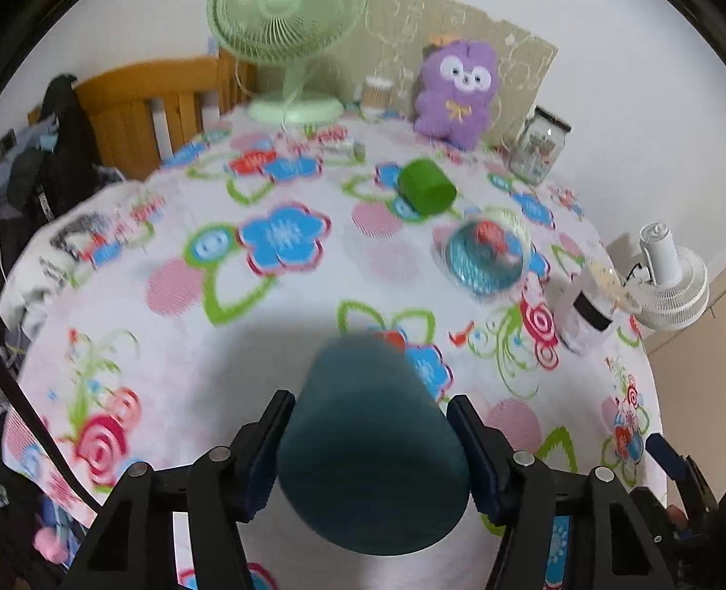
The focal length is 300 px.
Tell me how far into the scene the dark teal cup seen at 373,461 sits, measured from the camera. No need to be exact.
0.07 metres.

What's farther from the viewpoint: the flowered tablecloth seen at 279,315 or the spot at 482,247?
The spot at 482,247.

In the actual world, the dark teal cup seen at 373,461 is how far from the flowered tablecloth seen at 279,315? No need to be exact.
0.16 metres.

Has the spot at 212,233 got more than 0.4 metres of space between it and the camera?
No.

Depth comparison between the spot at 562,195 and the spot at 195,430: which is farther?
The spot at 562,195.

